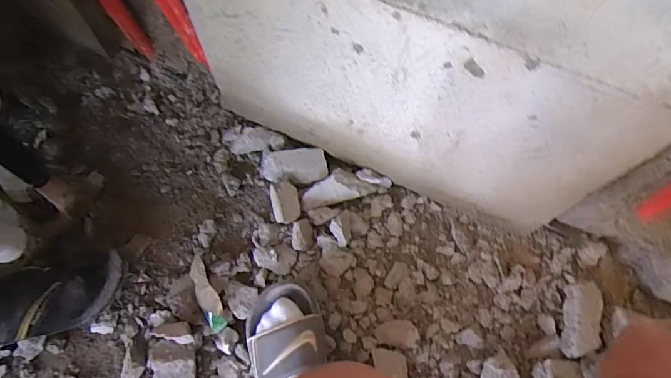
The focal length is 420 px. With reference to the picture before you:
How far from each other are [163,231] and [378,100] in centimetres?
41.2

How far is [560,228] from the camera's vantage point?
67.5 centimetres

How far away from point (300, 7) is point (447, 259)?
439 millimetres

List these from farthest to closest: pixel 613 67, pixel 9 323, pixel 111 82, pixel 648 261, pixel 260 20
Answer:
pixel 111 82, pixel 648 261, pixel 9 323, pixel 260 20, pixel 613 67

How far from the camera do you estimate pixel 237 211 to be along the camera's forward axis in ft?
2.304

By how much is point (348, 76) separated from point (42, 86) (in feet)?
2.011

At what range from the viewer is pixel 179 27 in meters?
0.664

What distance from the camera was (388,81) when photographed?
486mm

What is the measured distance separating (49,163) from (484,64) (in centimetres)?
68.6

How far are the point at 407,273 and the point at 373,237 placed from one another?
7.6 centimetres

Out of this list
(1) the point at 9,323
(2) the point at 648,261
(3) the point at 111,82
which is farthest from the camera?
(3) the point at 111,82

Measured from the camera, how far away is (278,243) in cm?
65.6

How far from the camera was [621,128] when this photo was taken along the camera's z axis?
1.308 feet

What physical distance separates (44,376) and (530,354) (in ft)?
2.357

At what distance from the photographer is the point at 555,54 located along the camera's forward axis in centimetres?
35.9

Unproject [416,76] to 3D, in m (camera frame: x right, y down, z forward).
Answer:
(0.088, -0.123, 0.458)

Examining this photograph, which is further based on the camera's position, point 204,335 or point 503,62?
point 204,335

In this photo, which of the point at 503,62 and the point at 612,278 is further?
the point at 612,278

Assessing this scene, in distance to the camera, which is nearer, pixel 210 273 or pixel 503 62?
pixel 503 62

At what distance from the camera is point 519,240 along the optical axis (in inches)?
26.61

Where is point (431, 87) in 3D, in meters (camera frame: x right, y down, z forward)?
(0.106, -0.112, 0.463)

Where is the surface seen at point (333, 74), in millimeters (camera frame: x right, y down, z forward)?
(-3, -143, 521)

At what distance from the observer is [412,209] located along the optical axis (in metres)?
0.702
